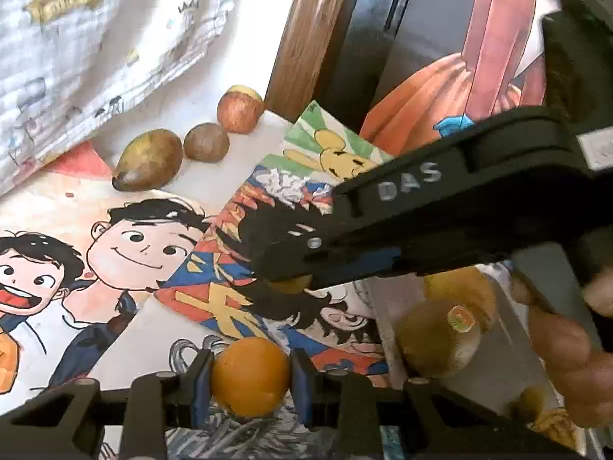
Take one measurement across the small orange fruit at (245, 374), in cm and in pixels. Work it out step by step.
Physical span ~ 2.8 cm
Edges: (216, 357), (283, 397)
Apparent span = sqrt((283 - 216)**2 + (397 - 357)**2) = 78 px
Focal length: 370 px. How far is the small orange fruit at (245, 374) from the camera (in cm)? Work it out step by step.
Depth = focal length * physical span / apparent span = 370 * 2.8 / 78 = 13.3 cm
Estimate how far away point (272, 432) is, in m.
0.17
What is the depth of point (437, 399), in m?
0.08
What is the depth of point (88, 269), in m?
0.23
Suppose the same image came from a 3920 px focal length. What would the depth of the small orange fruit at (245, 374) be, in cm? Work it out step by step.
Depth = focal length * physical span / apparent span = 3920 * 2.8 / 78 = 140.7 cm
